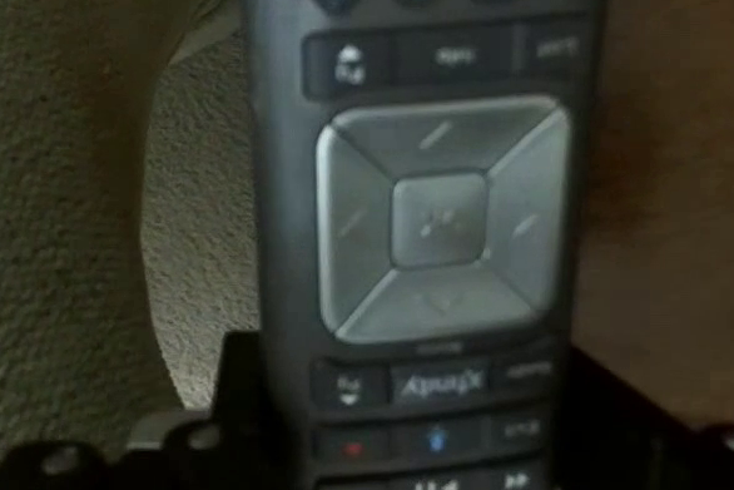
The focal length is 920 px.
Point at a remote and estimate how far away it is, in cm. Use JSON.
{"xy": [441, 227], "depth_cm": 12.9}
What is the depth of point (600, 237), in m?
0.18
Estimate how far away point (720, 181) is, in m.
0.18
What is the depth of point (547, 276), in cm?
13.4
